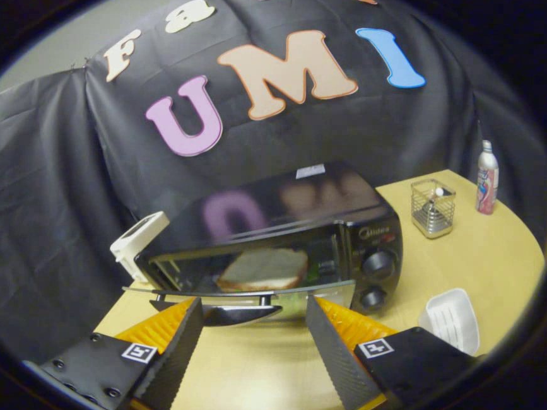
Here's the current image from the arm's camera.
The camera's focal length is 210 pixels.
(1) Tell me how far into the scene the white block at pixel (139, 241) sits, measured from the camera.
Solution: Around 0.515 m
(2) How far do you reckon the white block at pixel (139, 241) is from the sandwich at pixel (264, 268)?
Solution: Around 0.449 m
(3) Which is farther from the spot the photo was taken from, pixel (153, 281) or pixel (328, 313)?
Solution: Pixel (153, 281)
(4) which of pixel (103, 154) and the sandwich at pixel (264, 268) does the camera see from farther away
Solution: Pixel (103, 154)
